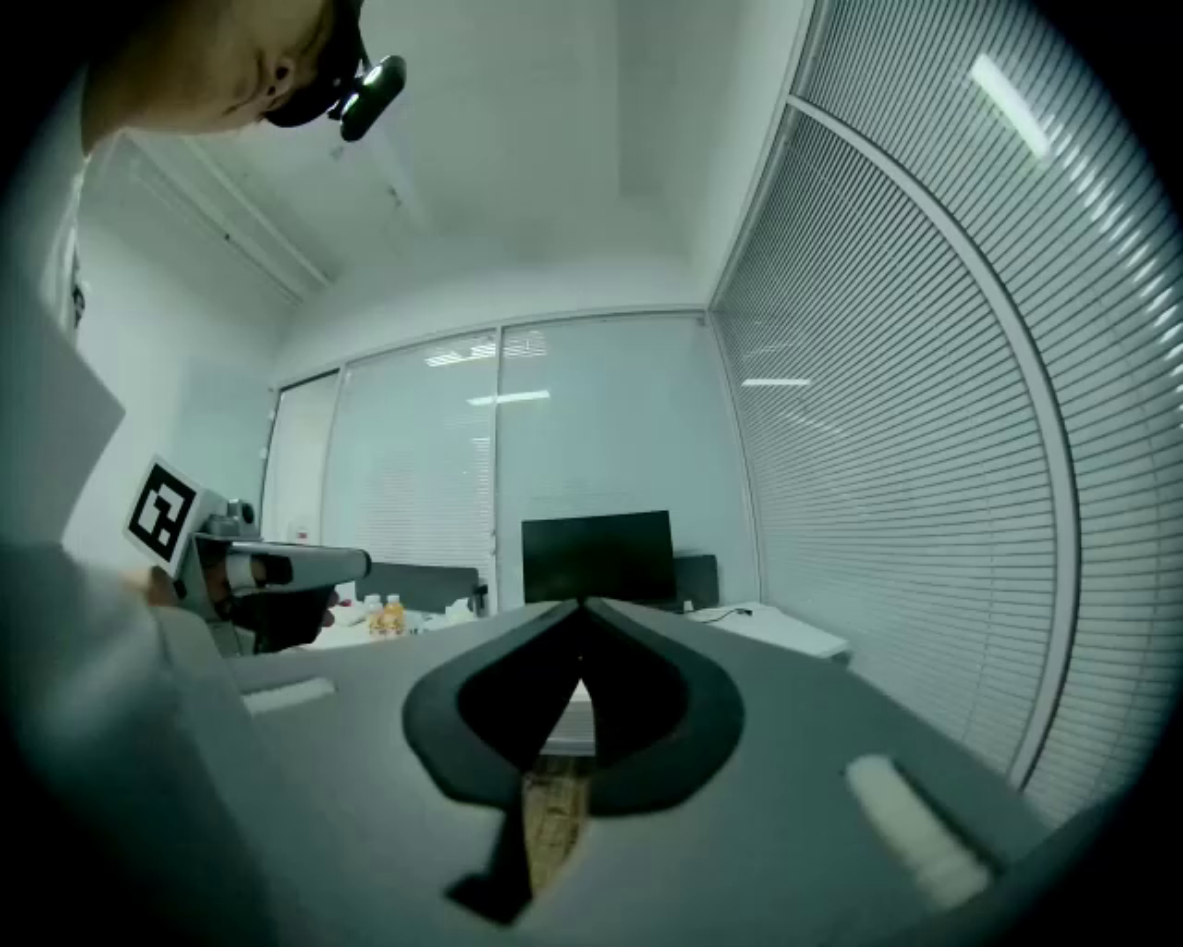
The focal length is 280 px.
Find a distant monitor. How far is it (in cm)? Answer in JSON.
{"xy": [597, 557], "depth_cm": 117.7}
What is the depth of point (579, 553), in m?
1.189
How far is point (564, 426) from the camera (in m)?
1.484
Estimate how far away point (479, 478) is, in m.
1.453
